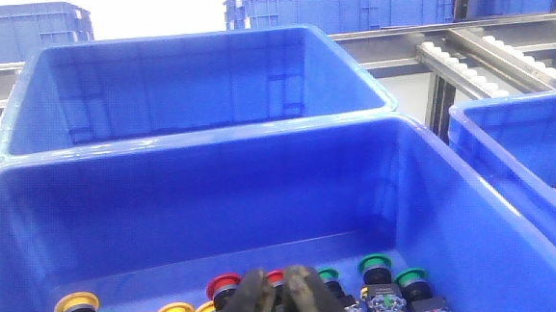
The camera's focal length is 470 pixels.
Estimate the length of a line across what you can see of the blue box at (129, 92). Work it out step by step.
Actual size: about 42.9 cm
Edge pixels: (5, 110), (354, 60)
Size in the image = sqrt((354 - 5)^2 + (110 - 60)^2) = 353 px
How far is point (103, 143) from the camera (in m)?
0.775
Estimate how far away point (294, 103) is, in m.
0.818
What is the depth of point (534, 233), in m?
0.359
